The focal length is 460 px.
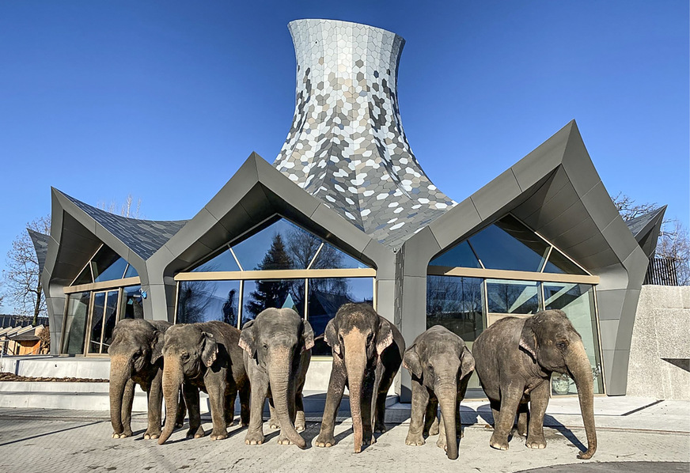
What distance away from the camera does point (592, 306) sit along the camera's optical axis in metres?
13.6

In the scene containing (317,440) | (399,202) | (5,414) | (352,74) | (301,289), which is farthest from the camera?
(352,74)

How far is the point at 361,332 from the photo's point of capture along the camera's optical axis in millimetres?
6148

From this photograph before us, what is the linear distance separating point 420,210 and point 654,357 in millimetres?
7812

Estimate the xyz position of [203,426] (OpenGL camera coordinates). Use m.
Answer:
(-2.45, -3.30, -7.99)

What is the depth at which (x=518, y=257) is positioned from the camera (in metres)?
13.1

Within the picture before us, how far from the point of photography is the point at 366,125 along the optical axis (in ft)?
64.3

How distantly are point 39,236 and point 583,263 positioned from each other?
71.5 ft

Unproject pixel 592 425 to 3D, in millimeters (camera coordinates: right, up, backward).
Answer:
(2965, -2272, -5523)

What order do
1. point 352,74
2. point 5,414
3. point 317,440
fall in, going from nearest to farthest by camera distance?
1. point 317,440
2. point 5,414
3. point 352,74

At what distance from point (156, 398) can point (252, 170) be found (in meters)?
6.86

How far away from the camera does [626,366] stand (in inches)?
510

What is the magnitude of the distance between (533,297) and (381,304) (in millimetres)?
4543

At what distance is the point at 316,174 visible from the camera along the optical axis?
1708cm

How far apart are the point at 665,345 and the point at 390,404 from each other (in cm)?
863

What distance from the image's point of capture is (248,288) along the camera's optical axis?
13172 mm

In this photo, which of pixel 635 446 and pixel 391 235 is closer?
pixel 635 446

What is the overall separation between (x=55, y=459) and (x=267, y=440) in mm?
2751

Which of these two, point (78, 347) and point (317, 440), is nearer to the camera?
point (317, 440)

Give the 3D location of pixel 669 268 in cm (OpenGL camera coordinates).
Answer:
(1146, -113, -1625)

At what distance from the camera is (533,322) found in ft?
20.3

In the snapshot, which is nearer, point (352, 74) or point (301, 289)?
point (301, 289)

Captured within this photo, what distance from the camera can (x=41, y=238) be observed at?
20.5 meters
